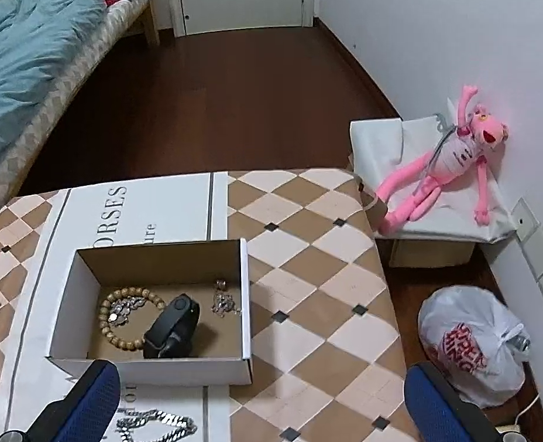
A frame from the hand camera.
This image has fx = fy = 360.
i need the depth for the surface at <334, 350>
33.3 cm.
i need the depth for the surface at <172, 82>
167.9 cm.
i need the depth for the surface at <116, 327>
34.6 cm.
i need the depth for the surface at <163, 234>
43.4 cm.
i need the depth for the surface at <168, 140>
133.6 cm.
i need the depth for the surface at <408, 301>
85.1 cm.
